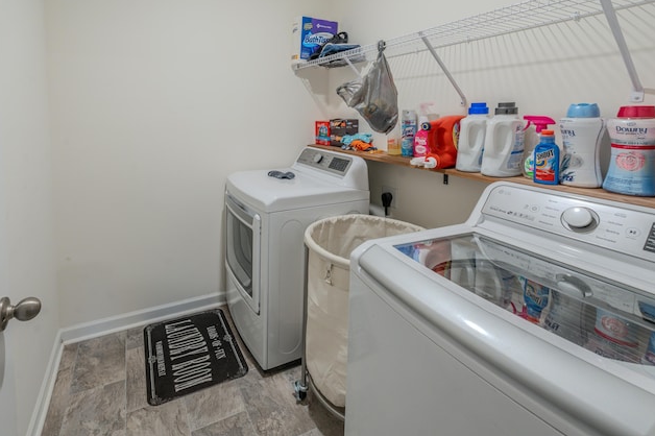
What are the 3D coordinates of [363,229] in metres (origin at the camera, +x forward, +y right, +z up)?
(1.88, 0.19, -0.06)

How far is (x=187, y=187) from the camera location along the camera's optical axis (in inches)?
90.5

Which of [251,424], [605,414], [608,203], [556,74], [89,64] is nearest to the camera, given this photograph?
[605,414]

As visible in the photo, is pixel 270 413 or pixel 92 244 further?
pixel 92 244

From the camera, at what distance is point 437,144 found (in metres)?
1.59

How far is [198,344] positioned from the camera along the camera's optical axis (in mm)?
2109

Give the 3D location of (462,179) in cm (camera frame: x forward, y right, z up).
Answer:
(166, 62, 17)

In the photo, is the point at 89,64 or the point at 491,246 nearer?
the point at 491,246

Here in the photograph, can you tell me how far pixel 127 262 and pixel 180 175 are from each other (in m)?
0.62

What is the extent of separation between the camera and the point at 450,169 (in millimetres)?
1485

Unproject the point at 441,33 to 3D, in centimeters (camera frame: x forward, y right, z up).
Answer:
(157, 49, 79)

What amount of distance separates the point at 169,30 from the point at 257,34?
0.52 m

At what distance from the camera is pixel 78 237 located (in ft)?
6.79

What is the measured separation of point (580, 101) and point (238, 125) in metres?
1.84

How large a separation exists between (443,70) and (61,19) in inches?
75.0

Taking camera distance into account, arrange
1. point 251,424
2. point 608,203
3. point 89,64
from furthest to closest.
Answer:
1. point 89,64
2. point 251,424
3. point 608,203

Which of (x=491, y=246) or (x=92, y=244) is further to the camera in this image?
(x=92, y=244)

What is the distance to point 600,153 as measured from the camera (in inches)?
45.7

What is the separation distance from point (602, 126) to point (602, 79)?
0.20 metres

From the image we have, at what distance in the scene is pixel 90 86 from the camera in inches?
76.8

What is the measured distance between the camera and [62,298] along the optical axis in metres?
2.09

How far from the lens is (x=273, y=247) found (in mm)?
1751

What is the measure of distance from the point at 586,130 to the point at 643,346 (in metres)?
0.68
